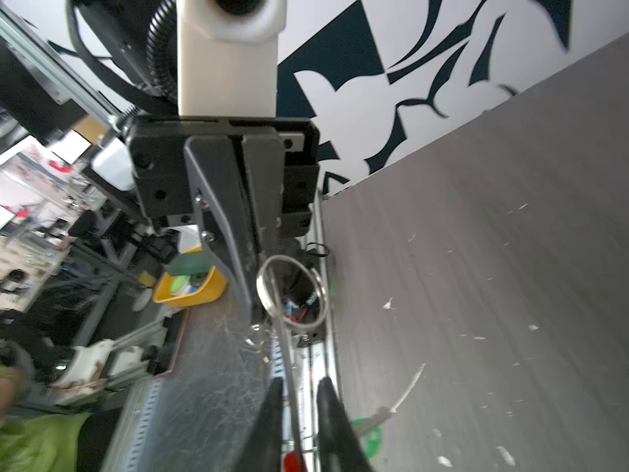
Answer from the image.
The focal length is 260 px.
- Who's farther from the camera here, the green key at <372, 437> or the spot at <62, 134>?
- The spot at <62, 134>, by depth.
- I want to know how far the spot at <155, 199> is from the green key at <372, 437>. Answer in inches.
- Looks like 14.5 in.
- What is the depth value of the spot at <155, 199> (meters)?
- About 0.139 m from the camera.
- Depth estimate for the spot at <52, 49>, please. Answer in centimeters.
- 49.1 cm or so.
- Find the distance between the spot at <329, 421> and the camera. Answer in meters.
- 0.070 m.
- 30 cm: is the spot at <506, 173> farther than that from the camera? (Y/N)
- Y
